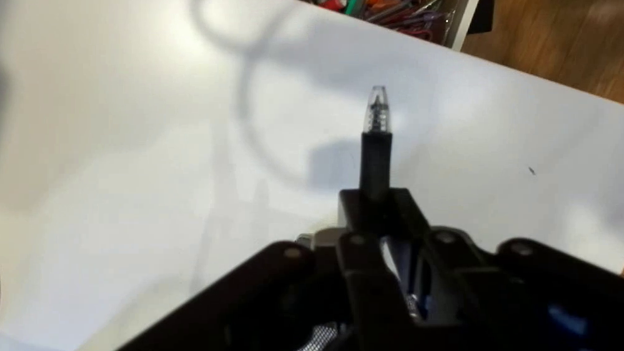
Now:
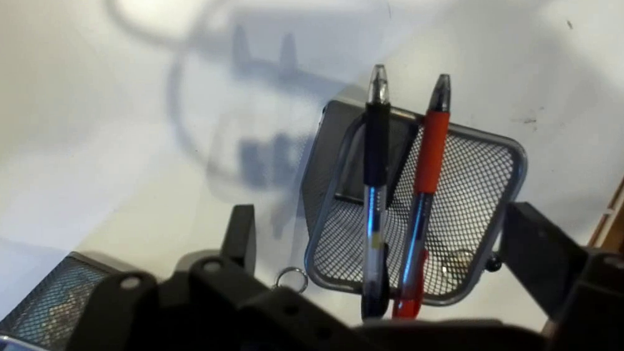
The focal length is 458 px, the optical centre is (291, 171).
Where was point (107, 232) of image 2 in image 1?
[103, 338]
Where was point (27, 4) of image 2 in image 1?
[43, 155]
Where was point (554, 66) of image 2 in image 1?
[519, 207]
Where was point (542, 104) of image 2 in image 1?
hidden
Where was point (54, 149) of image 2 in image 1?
[61, 269]
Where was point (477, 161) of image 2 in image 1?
hidden
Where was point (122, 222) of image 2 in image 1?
[116, 330]
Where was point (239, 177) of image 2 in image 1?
hidden
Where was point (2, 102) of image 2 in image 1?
[20, 230]
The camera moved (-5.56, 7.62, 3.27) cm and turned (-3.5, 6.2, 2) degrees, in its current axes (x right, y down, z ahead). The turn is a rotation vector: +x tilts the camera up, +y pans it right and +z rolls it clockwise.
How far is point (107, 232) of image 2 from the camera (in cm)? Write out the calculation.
Same point in image 1: (103, 338)
Lens distortion: small
With the camera's turn undone = (103, 338) rotated by (3.5, -6.2, -2) degrees = (53, 322)
Parallax in y = 322 - 232 = 90 px
Pixels from centre = 322 - 171 = 151 px
Depth = (focal length * move down - pixels from centre * move ahead) / parallax = (458 * 7.62 - 151 * 3.27) / 90 = (3489.96 - 493.77) / 90 = 2996.19 / 90 = 33.3 cm
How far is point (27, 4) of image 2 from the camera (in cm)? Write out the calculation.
Same point in image 1: (43, 155)
Lens distortion: small
With the camera's turn undone = (43, 155) rotated by (3.5, -6.2, -2) degrees = (-27, 135)
Parallax in y = 135 - 4 = 131 px
Pixels from centre = 135 - 171 = -36 px
Depth = (focal length * move down - pixels from centre * move ahead) / parallax = (458 * 7.62 - (-36) * 3.27) / 131 = (3489.96 - (-117.72)) / 131 = 3607.68 / 131 = 27.5 cm
